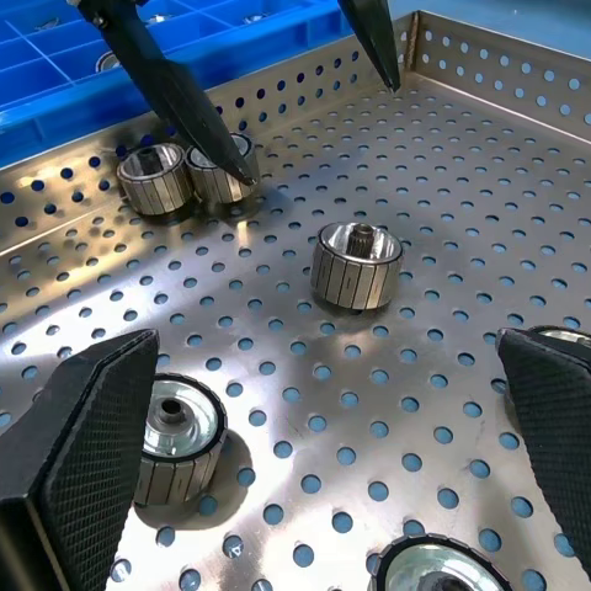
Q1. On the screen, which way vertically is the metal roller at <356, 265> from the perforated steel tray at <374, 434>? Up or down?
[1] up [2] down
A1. [1] up

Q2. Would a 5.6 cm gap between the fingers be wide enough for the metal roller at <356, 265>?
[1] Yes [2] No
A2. [1] Yes

